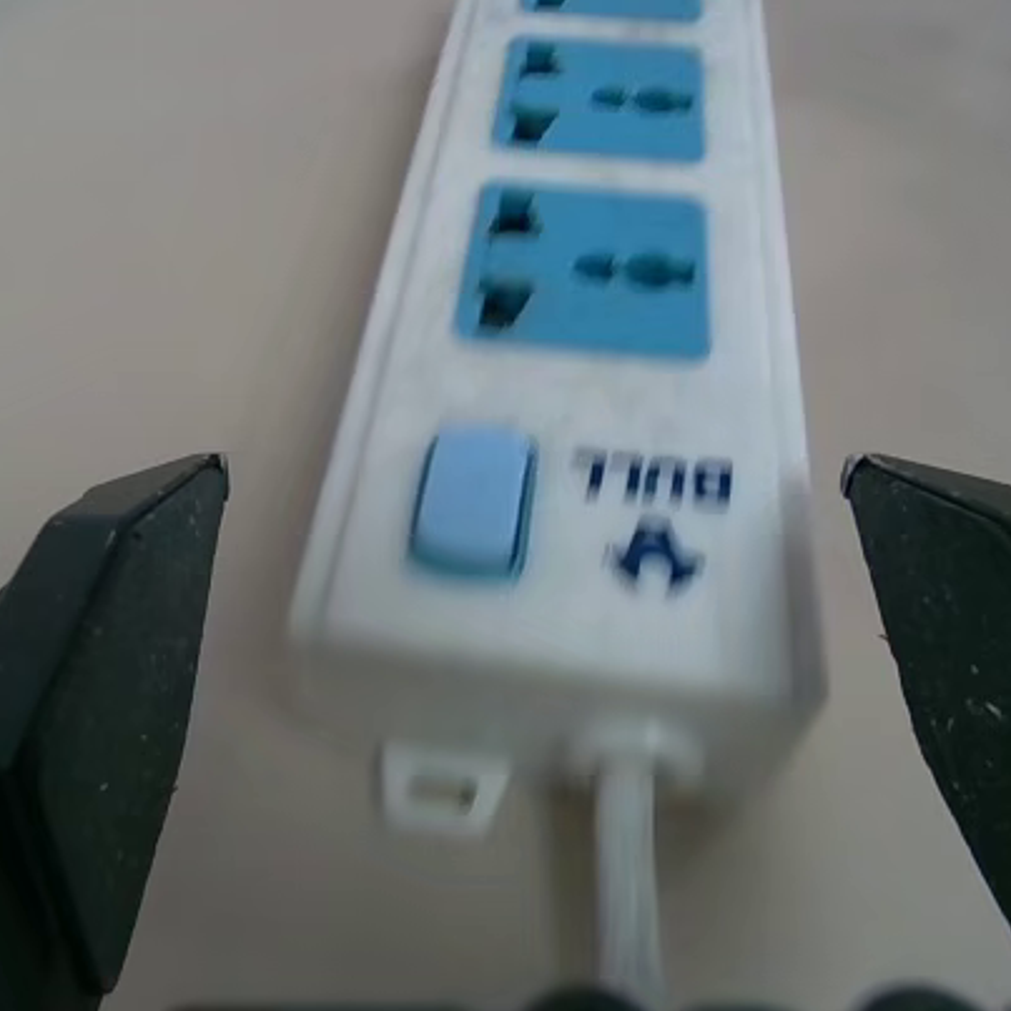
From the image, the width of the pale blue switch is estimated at 0.5 in.
